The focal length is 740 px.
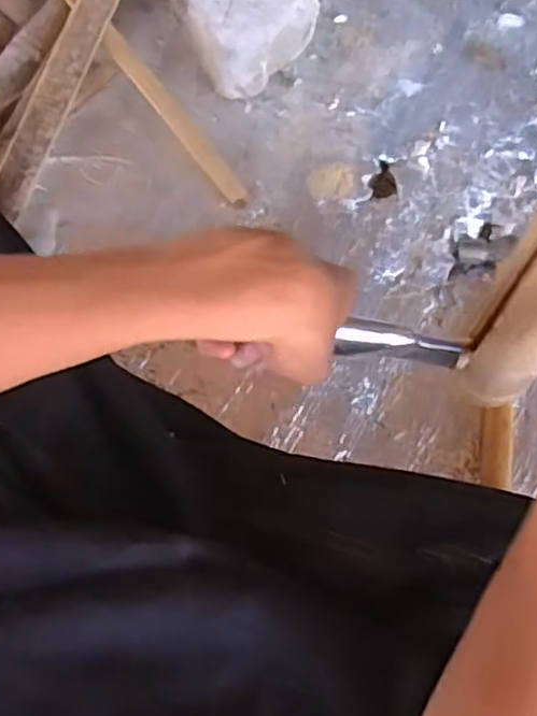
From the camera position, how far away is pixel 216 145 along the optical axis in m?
0.71

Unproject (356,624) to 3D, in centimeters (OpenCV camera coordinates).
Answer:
(4.9, 14.9, 41.7)

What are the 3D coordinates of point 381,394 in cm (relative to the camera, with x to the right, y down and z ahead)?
(9.8, 3.1, 64.3)

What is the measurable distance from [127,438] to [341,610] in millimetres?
180

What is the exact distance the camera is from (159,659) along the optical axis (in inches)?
14.71

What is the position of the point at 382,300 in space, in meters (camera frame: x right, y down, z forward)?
(0.103, -0.052, 0.671)

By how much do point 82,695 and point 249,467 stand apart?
0.20 m

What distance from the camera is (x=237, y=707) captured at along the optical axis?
367 millimetres

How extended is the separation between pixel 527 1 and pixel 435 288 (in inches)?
14.20

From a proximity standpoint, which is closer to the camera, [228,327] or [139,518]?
[228,327]

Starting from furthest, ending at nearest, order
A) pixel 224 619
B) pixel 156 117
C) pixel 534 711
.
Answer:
pixel 156 117
pixel 224 619
pixel 534 711

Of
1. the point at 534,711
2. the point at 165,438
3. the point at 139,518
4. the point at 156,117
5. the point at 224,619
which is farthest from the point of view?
the point at 156,117

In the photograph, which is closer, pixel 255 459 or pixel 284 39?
pixel 255 459

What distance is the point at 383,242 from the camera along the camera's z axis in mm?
689

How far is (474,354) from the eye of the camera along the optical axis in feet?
1.65

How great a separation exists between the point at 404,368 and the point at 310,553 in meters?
0.24

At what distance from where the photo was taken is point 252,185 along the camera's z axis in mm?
705

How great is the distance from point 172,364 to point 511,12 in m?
0.53

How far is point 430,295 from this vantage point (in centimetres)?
67.6

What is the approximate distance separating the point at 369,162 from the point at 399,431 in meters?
0.27

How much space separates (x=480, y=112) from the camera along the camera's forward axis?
0.74 m

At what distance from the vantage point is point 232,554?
437 millimetres

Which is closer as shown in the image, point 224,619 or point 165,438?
point 224,619
